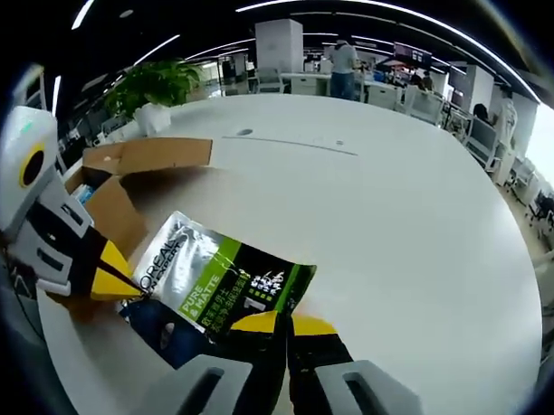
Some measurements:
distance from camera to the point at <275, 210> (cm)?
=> approximately 21.5cm
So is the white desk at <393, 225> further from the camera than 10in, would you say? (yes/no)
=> no
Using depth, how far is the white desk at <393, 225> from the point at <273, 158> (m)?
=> approximately 0.207m
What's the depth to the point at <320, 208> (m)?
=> approximately 0.212m
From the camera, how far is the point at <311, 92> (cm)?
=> approximately 259.7cm
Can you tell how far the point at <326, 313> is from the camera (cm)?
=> approximately 12.6cm
